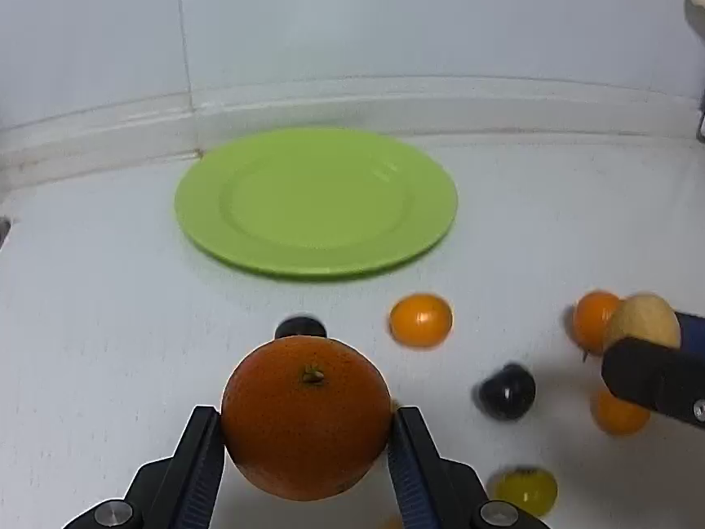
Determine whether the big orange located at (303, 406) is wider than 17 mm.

yes

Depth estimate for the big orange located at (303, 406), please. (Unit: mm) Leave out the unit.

104

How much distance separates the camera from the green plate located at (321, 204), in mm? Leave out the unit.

395

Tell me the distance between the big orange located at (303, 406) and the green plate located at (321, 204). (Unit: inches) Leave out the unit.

12.0

